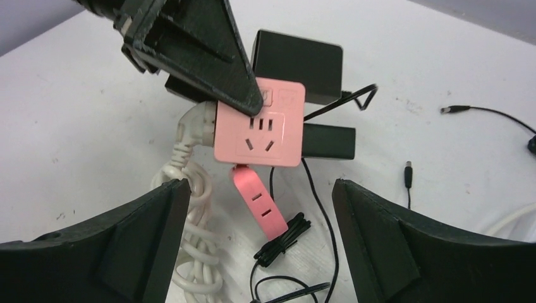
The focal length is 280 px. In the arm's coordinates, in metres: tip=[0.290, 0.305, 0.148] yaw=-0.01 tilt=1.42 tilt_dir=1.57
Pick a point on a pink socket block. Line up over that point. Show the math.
Pink socket block: at (257, 140)
Spot straight below the gripper: (265, 206)
Offset right in the picture: about -0.003 m
Offset up in the picture: about 0.039 m
Picture right, in the arm's axes = (cos(yaw), sin(yaw)) = (cos(-0.01), sin(-0.01)) = (1.000, -0.010)
Picture up, in the arm's axes = (-sin(yaw), cos(yaw)) = (0.010, 1.000)
Move = offset right * picture right + offset up * picture up = -0.003 * (1.000, -0.010) + 0.039 * (0.010, 1.000) = (-0.003, 0.039) m
Target = tip + move = (0.290, 0.305) + (-0.003, 0.039) = (0.287, 0.344) m
Distance to move = sqrt((-0.003)^2 + 0.039^2) = 0.039 m
Lined up before the move (within 0.02 m)? 0.039 >= 0.02, so no
